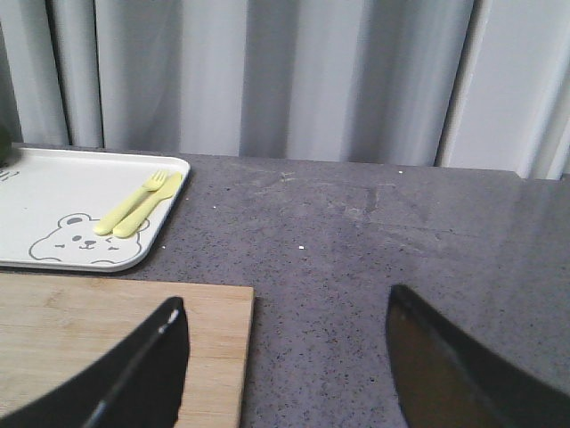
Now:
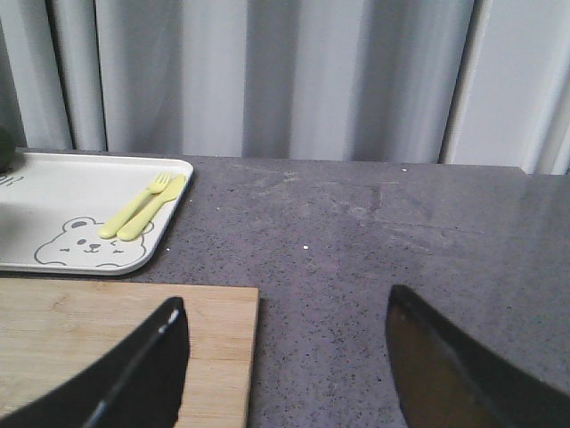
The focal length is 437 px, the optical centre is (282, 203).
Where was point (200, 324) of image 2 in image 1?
[195, 322]
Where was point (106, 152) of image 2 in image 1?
[103, 148]
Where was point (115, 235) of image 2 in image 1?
[110, 232]
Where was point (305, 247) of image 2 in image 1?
[301, 247]
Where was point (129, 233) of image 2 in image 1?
[125, 230]
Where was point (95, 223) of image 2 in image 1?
[91, 219]
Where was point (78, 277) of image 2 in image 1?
[73, 274]
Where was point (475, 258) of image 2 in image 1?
[469, 260]
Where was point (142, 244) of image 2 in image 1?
[138, 242]
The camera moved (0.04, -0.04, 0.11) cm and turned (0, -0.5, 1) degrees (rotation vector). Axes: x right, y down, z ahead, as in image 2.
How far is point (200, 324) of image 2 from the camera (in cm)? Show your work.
In image 1: (195, 322)
Lens distortion: small
Corrected for the turn = (195, 322) rotated by (0, 0.5, -1) degrees = (201, 323)
Disparity in x = 201 - 200 = 1 px, too small to triangulate
Estimated depth: about 37.0 cm
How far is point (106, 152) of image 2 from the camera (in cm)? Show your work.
In image 1: (103, 148)
Lens distortion: small
Corrected for the turn = (103, 148) rotated by (0, 0.5, -1) degrees = (107, 151)
Disparity in x = 107 - 106 = 1 px, too small to triangulate
Estimated depth: about 71.6 cm
